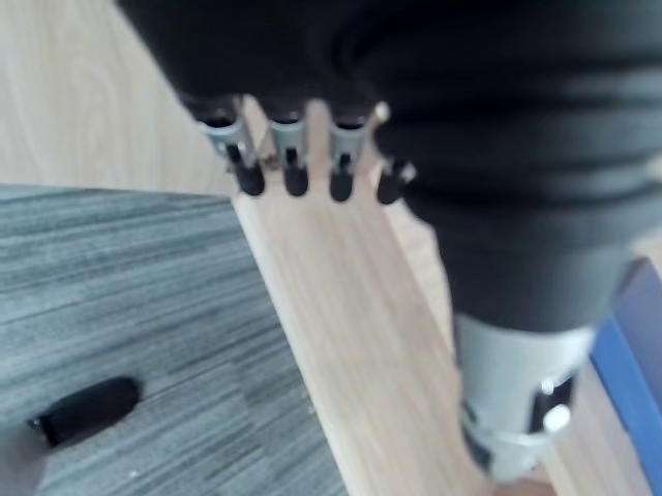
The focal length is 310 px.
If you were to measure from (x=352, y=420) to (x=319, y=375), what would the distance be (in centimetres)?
10.6

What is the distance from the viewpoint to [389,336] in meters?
0.68

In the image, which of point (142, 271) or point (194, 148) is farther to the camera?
point (142, 271)

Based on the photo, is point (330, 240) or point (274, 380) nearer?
point (274, 380)

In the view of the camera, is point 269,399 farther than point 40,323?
Yes

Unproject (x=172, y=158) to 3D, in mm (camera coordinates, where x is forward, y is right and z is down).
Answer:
(470, -248, -144)

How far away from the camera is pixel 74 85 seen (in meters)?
0.32

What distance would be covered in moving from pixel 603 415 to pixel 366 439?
1.298ft

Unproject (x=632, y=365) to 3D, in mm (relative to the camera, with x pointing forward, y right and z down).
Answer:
(308, 293, 110)

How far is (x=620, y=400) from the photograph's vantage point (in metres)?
0.33

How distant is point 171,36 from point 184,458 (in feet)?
2.00

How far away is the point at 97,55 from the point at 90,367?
42.9cm

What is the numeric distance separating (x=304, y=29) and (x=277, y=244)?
583 mm

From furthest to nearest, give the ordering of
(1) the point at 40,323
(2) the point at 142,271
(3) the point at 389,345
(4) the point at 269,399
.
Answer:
(3) the point at 389,345 → (4) the point at 269,399 → (2) the point at 142,271 → (1) the point at 40,323

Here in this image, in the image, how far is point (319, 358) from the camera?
59.4 cm

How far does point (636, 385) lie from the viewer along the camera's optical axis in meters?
0.31

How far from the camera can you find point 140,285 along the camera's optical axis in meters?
0.54

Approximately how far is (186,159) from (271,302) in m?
0.31

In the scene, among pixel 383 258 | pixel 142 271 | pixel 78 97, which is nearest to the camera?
pixel 78 97

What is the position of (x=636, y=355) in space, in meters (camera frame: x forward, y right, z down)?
(0.310, 0.299, 0.101)

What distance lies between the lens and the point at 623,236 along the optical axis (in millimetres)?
38

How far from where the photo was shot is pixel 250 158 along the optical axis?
14.2cm

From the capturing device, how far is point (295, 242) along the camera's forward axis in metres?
0.64
